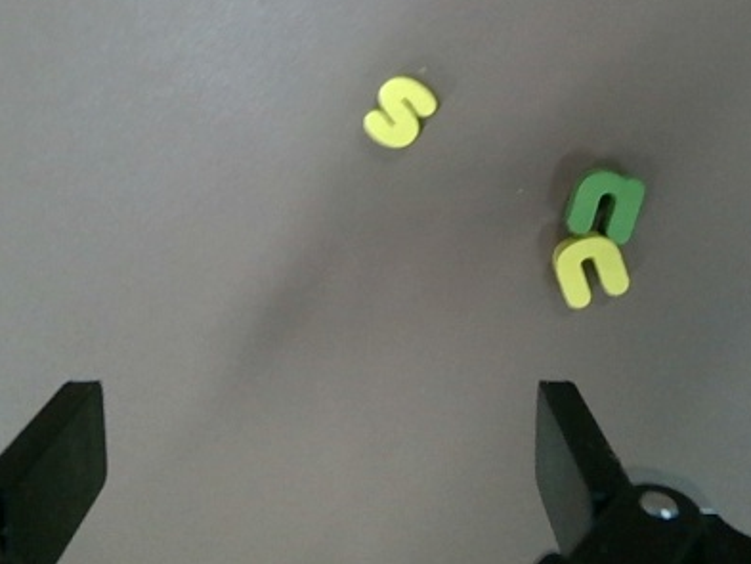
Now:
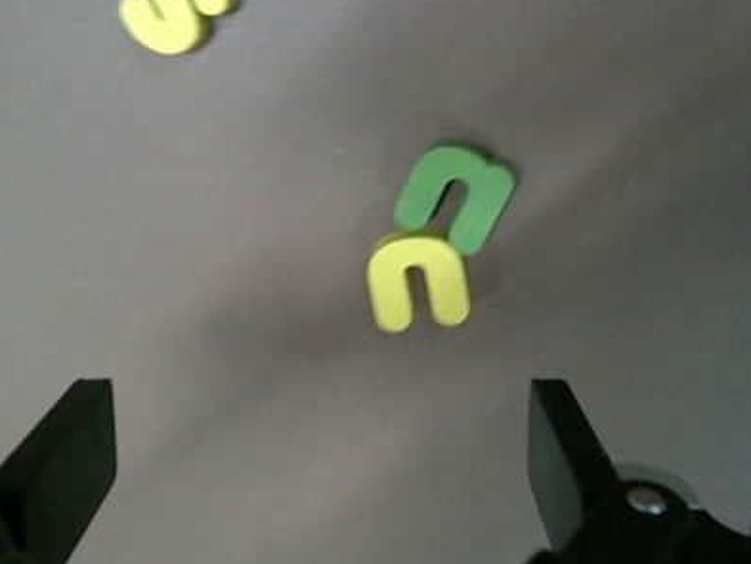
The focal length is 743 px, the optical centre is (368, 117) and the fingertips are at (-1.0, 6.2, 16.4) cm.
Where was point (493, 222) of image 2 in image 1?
[636, 218]
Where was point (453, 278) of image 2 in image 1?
[615, 262]
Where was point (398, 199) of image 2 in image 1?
[569, 215]
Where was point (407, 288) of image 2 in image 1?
[584, 275]
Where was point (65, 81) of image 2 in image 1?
[328, 178]
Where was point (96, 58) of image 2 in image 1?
[349, 157]
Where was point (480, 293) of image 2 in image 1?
[634, 268]
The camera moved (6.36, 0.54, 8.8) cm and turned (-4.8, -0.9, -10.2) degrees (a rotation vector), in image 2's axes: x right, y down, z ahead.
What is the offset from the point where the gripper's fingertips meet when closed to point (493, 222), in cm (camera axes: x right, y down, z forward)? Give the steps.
Match in image 1: (636, 218)
Lens distortion: small
Corrected for the turn = (636, 218) rotated by (4.8, 0.9, 10.2) degrees = (630, 202)
Disparity in x = 630 - 493 = 137 px
Pixels from centre = 630 - 368 = 262 px
Depth = (focal length * move right - pixels from centre * move ahead) / disparity = (743 * 6.36 - 262 * 8.8) / 137 = (4725.48 - 2305.6) / 137 = 2419.88 / 137 = 17.7 cm
Right of the camera = (x - centre x) * depth / focal length = (493 - 368) * 17.7 / 743 = 3.0 cm
Down from the camera = (y - centre y) * depth / focal length = (222 - 117) * 17.7 / 743 = 2.5 cm
Offset = (right, down, depth) - fingertips = (3.0, 2.5, 17.7) - (-1.0, 6.2, 16.4) = (4.0, -3.7, 1.3) cm
Is that point where the fingertips would close? no
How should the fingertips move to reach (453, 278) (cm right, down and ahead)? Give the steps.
Match in image 1: (615, 262)
Lens distortion: small
Corrected for the turn = (615, 262) rotated by (4.8, 0.9, 10.2) degrees = (600, 241)
Disparity in x = 600 - 453 = 147 px
Pixels from centre = 600 - 368 = 232 px
Depth = (focal length * move right - pixels from centre * move ahead) / disparity = (743 * 6.36 - 232 * 8.8) / 147 = (4725.48 - 2041.6) / 147 = 2683.88 / 147 = 18.3 cm
Right of the camera = (x - centre x) * depth / focal length = (453 - 368) * 18.3 / 743 = 2.1 cm
Down from the camera = (y - centre y) * depth / focal length = (278 - 117) * 18.3 / 743 = 4.0 cm
Offset = (right, down, depth) - fingertips = (2.1, 4.0, 18.3) - (-1.0, 6.2, 16.4) = (3.1, -2.2, 1.9) cm
Is that point where the fingertips would close? no
